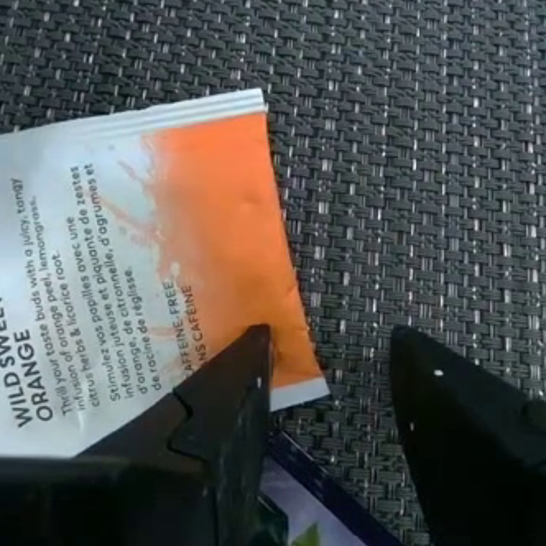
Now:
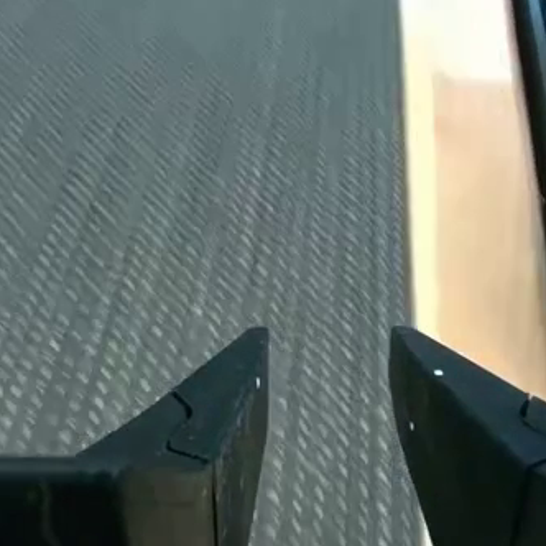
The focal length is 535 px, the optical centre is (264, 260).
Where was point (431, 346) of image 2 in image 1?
on the gripper
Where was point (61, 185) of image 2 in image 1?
out of view
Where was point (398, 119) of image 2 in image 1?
out of view
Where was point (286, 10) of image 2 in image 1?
out of view
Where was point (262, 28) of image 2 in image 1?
out of view
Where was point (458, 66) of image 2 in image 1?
out of view
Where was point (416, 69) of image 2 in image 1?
out of view
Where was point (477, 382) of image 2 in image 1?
on the gripper
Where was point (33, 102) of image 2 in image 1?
out of view
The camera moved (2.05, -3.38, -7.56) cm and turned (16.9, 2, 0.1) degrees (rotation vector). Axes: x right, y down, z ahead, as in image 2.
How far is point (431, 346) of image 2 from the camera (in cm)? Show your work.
In image 1: it moves with the camera, so can't triangulate
Depth by eye ~ 9.4 cm
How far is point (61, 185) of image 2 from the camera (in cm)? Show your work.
In image 1: out of view, so can't triangulate
Depth by eye ~ 24.1 cm
